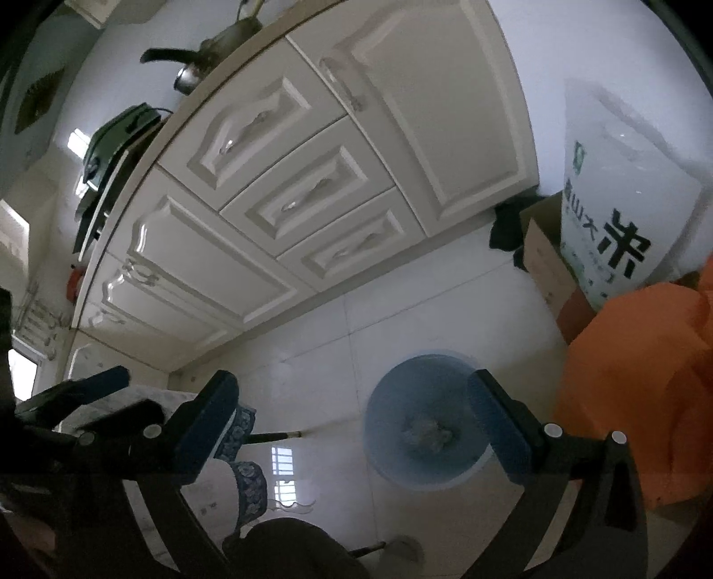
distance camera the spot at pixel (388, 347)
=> around 78.7 cm
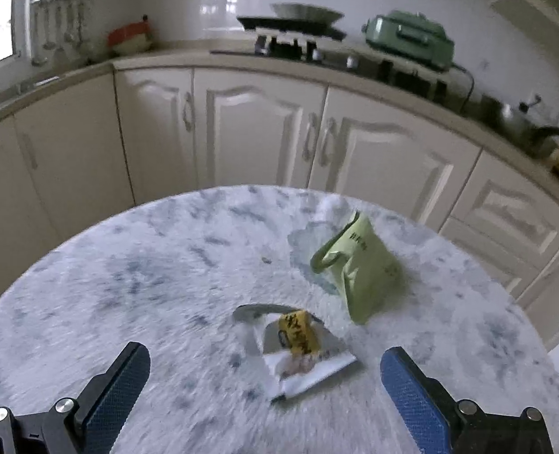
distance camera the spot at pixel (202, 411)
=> around 12.2 cm
